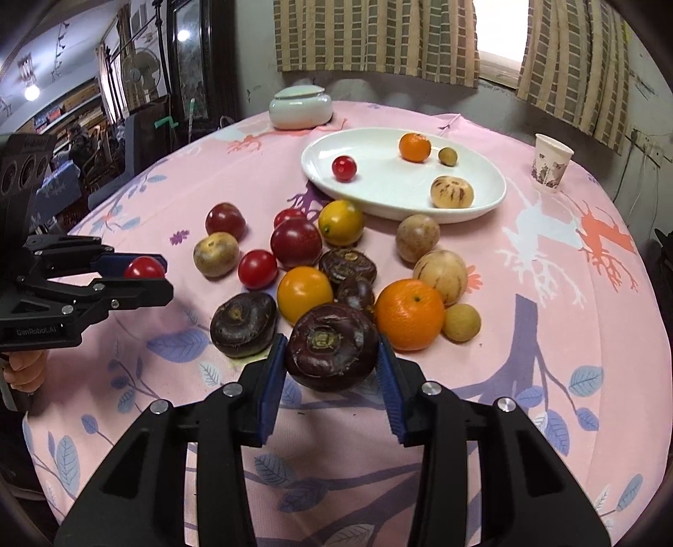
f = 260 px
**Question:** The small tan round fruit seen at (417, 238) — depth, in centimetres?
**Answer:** 18.6 cm

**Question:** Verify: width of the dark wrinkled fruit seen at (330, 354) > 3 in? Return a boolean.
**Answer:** false

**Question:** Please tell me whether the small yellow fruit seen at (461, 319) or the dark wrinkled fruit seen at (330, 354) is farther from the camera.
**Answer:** the small yellow fruit

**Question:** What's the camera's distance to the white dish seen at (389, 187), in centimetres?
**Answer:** 28.5 cm

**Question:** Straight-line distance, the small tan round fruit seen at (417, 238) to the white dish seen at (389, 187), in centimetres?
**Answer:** 12.5 cm

